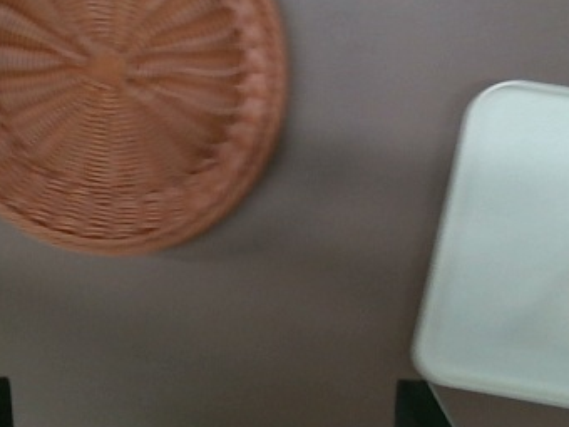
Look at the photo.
(1) How far is the spot at 429,36 from where the picture was taken? Tell me briefly.
Solution: Maybe 50.2 cm.
(2) What's the depth of the spot at 353,390 in this frame? Tell me briefly.
Solution: Its depth is about 60.2 cm.
(3) Estimate how far from the lens the spot at 189,108 is. Tell me briefly.
Solution: Roughly 52.1 cm from the viewpoint.
(4) How far away from the viewer does the spot at 461,121 sit? Tell me briefly.
Solution: Somewhere near 51.9 cm.
(5) I want to know how far the spot at 461,121 is from the spot at 270,374. Tell me briefly.
Solution: Estimated: 28.2 cm.
(6) The spot at 255,186 — depth? Tell me briefly.
Solution: It's roughly 54.9 cm from the lens.
